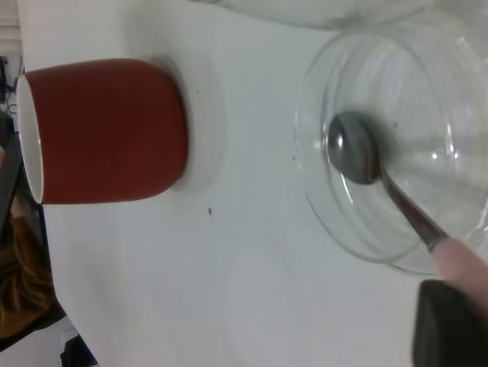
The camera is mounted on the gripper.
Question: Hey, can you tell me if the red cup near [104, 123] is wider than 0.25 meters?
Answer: no

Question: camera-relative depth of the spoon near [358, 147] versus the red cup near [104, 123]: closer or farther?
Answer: closer

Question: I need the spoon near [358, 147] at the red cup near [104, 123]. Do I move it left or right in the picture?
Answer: left

